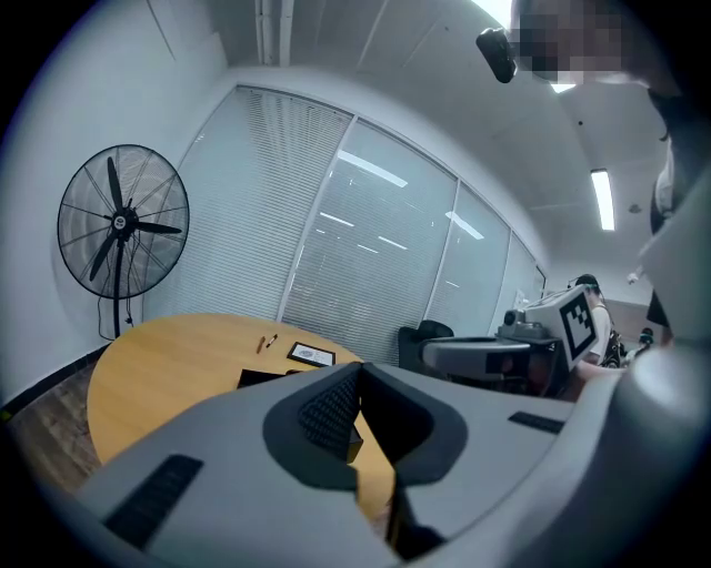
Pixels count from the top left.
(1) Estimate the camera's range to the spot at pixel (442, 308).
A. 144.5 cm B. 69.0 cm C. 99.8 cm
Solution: A
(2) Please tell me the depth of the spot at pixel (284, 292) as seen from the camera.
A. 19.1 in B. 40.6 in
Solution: B
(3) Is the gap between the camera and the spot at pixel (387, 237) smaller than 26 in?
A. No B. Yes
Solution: A
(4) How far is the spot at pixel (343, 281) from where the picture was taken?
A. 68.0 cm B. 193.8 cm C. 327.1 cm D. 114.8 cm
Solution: D
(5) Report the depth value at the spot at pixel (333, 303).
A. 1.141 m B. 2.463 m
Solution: A
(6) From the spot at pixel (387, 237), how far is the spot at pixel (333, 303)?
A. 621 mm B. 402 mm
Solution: A
